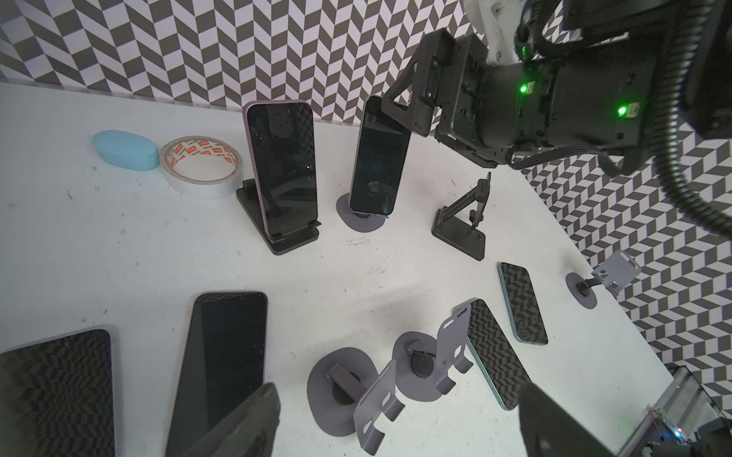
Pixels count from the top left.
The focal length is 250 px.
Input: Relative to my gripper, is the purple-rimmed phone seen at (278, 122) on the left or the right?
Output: Left
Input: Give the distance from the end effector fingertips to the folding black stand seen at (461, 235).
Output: 0.440 m
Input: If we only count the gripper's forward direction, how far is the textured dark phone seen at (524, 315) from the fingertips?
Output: 0.297 m
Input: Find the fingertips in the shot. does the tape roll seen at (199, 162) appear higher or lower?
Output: Higher
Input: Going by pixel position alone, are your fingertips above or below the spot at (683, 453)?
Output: Above
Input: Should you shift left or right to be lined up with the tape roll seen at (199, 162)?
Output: Left
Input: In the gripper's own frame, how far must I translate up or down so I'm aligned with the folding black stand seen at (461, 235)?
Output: Down by 0.116 m
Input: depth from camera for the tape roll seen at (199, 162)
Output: 0.378 m
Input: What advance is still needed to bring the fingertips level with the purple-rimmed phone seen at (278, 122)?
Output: 0.232 m
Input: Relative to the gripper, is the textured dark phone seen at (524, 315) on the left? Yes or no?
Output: No
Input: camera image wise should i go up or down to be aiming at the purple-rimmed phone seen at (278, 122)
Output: Up
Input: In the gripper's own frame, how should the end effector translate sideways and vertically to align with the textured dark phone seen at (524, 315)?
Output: Right by 0.237 m, down by 0.216 m
